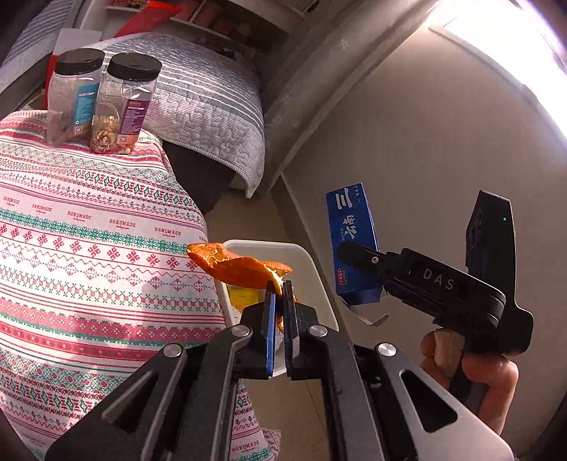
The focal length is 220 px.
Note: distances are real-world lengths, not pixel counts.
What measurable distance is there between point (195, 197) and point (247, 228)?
0.812ft

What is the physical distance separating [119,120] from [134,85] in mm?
62

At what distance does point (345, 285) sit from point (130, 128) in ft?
1.24

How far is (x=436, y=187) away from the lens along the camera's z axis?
0.48m

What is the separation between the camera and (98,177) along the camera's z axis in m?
0.24

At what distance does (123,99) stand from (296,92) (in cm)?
46.7

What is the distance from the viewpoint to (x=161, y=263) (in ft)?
0.85

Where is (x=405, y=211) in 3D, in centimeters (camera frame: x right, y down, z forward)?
(36.5, -6.6, 55.4)

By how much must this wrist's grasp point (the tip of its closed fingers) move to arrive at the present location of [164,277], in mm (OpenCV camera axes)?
(-149, 21, 123)

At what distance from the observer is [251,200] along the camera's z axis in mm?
870

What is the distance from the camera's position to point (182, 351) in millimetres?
64

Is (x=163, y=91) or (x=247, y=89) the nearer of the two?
(x=163, y=91)

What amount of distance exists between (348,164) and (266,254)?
1.588ft

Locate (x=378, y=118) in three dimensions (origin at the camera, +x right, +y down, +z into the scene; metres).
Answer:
(0.336, -0.394, 0.611)

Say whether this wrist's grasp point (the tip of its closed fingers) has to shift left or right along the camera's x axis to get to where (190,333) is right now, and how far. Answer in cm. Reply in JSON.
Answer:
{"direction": "left", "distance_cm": 10.9}

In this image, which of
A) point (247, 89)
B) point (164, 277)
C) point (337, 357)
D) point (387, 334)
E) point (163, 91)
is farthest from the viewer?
point (387, 334)

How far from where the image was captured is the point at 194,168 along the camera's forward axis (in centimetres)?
47.9

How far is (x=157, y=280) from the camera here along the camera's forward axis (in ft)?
0.80

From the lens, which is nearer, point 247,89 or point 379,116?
point 247,89

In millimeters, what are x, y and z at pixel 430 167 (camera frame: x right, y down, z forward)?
(429, -191, 492)

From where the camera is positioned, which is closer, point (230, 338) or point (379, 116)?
point (230, 338)

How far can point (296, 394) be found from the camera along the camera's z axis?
0.51 meters

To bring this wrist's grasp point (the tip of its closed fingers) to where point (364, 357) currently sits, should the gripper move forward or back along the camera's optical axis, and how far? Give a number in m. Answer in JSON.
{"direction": "back", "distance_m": 0.061}

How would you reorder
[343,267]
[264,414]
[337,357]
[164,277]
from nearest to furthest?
[337,357], [343,267], [164,277], [264,414]

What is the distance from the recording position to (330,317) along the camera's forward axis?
1.326ft

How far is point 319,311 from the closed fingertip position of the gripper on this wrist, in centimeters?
32.9

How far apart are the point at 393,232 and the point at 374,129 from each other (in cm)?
35.1
